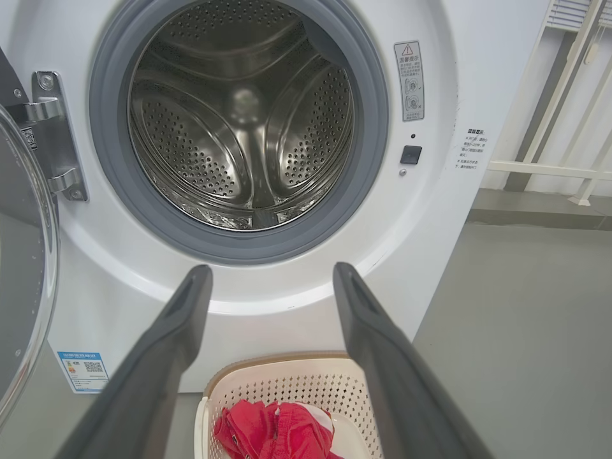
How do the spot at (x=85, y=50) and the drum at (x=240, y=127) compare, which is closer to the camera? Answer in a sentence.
Comparing the spot at (x=85, y=50) with the drum at (x=240, y=127), the nearer to the camera is the spot at (x=85, y=50).
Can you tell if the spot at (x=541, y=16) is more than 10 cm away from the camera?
Yes.
